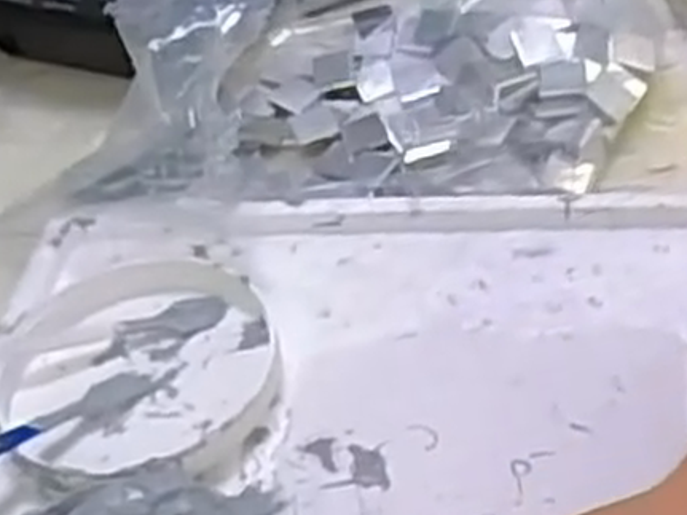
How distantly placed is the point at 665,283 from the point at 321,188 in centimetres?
14.5

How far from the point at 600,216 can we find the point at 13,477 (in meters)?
0.232

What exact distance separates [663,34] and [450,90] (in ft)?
0.338

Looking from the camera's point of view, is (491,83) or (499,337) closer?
(499,337)

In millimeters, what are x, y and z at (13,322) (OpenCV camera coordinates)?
(-123, 24, 470)

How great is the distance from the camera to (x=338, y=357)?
0.439m

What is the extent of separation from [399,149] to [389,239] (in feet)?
0.193

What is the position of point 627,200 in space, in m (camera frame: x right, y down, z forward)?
(0.109, -0.022, 0.462)

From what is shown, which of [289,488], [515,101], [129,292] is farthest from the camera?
[515,101]

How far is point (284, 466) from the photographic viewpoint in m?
0.410

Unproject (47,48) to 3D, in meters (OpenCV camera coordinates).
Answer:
(-0.145, -0.103, 0.606)

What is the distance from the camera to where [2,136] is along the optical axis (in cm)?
59.5

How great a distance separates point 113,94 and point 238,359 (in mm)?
211

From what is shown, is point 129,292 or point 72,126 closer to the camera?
point 129,292

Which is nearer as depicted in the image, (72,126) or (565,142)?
(565,142)

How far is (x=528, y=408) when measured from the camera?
0.408 m

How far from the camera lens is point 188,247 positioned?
0.495 meters

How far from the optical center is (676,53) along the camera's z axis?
54.1 cm

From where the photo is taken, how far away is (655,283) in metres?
0.441

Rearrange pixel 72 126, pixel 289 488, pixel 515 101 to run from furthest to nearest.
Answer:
1. pixel 72 126
2. pixel 515 101
3. pixel 289 488

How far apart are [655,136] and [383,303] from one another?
15.5cm

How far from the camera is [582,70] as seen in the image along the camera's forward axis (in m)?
0.532

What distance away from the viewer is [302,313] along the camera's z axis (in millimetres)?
458
